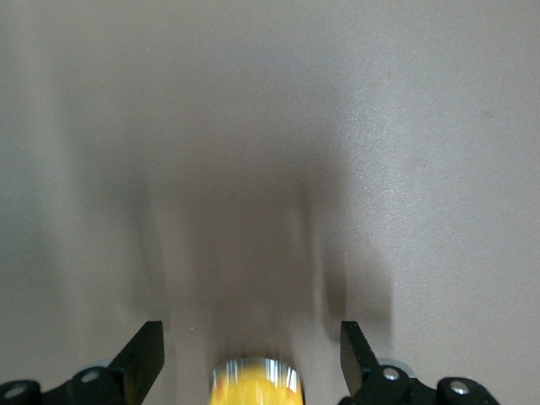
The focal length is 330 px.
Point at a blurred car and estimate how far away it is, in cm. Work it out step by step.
Pixel: (255, 382)
Opposite edges: (211, 380), (300, 380)
Size in pixels = 300 - 211 = 89 px
True size: about 4.3 cm
Distance from the camera = focal length * true size / size in pixels = 330 * 4.3 / 89 = 15.9 cm
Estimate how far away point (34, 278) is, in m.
0.159
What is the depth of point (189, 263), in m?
0.150
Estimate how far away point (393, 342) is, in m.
0.146
